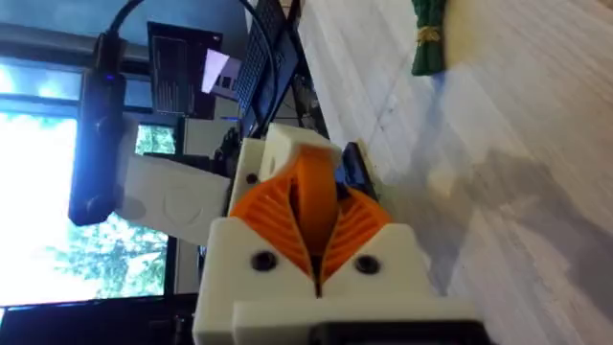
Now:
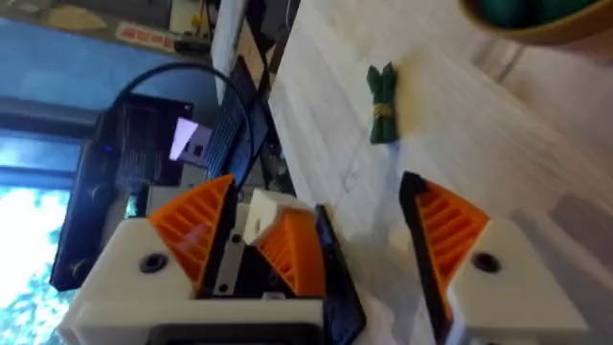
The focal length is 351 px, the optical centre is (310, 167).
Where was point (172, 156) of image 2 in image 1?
[204, 89]
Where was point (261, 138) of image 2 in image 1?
[290, 69]
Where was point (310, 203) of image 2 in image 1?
[339, 140]
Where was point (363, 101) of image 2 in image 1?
[405, 26]
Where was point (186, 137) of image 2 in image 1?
[217, 69]
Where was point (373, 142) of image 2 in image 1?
[414, 73]
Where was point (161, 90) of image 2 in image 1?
[190, 20]
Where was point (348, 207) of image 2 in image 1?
[383, 146]
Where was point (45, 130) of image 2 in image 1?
[81, 64]
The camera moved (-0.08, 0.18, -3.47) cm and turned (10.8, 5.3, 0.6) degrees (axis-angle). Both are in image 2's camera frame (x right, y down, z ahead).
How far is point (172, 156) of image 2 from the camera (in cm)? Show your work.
Match in image 1: (204, 89)
Lens distortion: small
Corrected for the turn = (204, 89) rotated by (-10.8, -5.3, -0.6) degrees = (170, 156)
Parallax in x = 170 - 172 = -2 px, too small to triangulate
Depth: about 197.2 cm
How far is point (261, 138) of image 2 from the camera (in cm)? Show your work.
Match in image 1: (290, 69)
Lens distortion: small
Corrected for the turn = (290, 69) rotated by (-10.8, -5.3, -0.6) degrees = (258, 137)
Parallax in x = 258 - 261 = -3 px, too small to triangulate
Depth: about 95.9 cm
